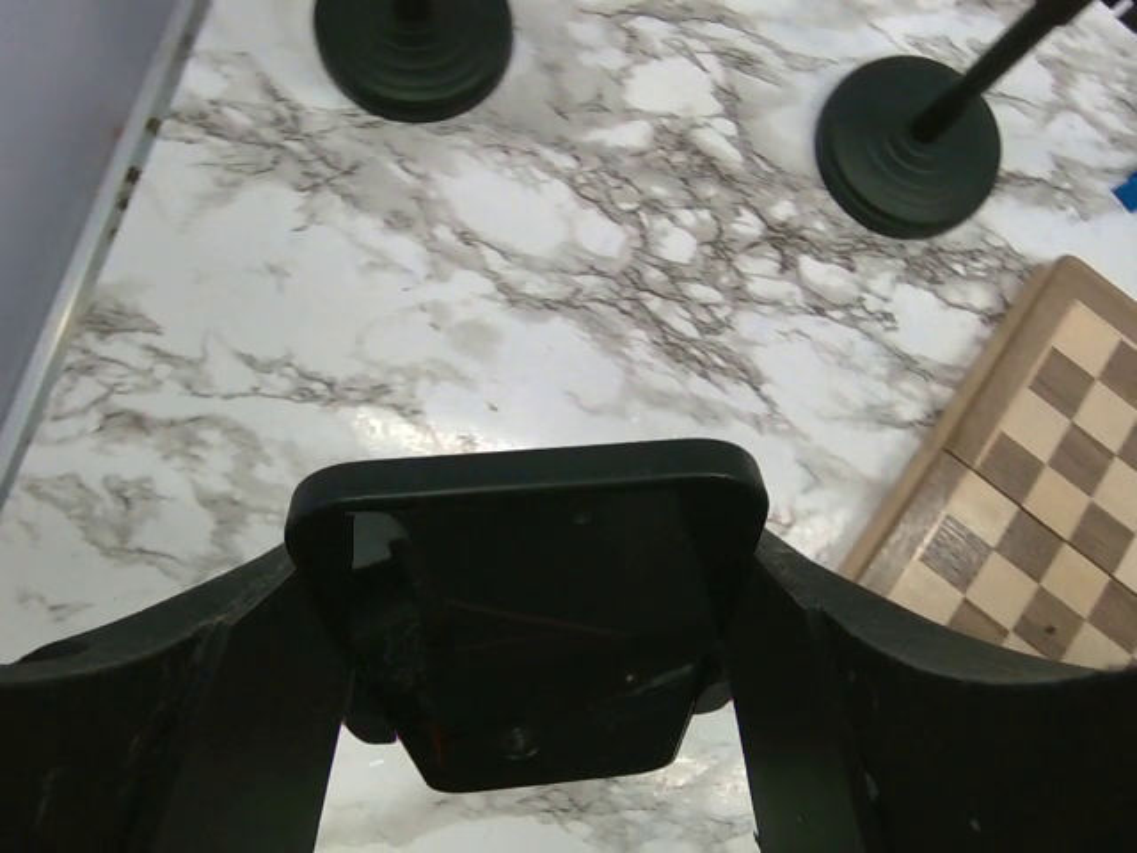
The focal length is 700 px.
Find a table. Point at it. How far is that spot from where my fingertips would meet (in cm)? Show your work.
Where the fingertips would meet: pixel (543, 523), depth ≈ 14.9 cm
Table: pixel (533, 267), depth ≈ 38.8 cm
Forward = object depth - fingertip depth = 38.8 - 14.9 = 23.9 cm
Right of the fingertips ≈ -1.6 cm
Down from the fingertips ≈ -11.2 cm
Straight-line distance = sqrt(forward^2 + right^2 + down^2) = sqrt(23.9^2 + (-1.6)^2 + (-11.2)^2) = 26.4 cm
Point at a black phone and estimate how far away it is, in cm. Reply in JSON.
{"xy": [533, 534], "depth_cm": 10.8}
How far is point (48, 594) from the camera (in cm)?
34.1
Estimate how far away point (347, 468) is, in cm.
10.5
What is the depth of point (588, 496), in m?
0.103
